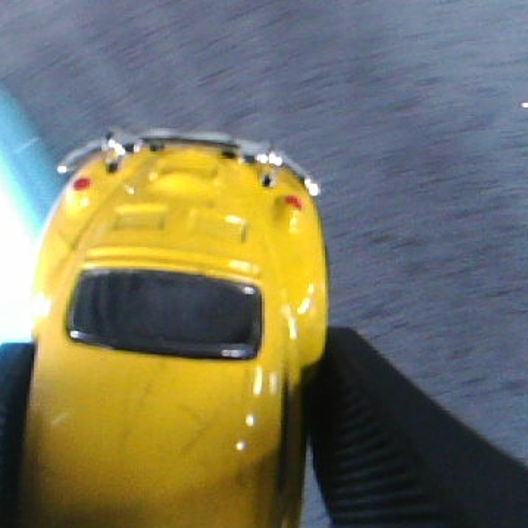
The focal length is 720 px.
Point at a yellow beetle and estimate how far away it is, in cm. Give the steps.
Location: (183, 280)
Edges: (37, 352), (310, 370)
Size in the image = √((310 - 37)² + (370 - 352)²) = 274 px
Physical size ≈ 4.1 cm
Depth = focal length × physical size / size in the image = 720 × 4.1 / 274 = 10.8 cm
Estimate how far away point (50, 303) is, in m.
0.10
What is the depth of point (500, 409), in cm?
28.6
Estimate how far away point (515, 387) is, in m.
0.29
